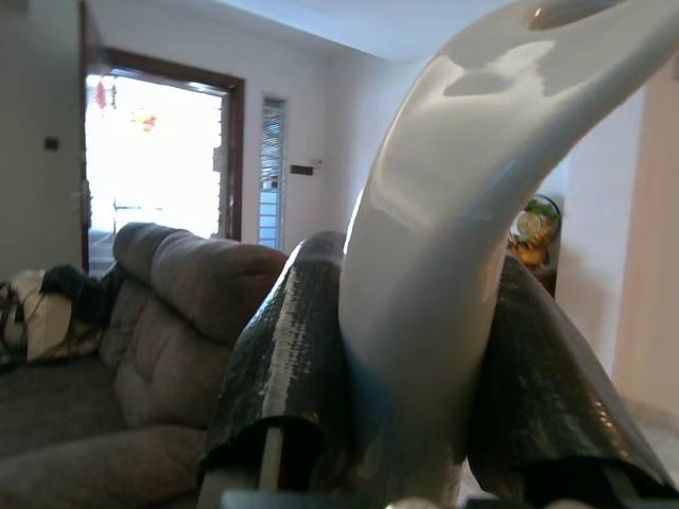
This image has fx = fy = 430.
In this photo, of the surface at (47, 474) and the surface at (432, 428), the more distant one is the surface at (47, 474).
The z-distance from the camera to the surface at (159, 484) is 81.1 cm.
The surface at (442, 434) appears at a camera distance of 6.2 cm.
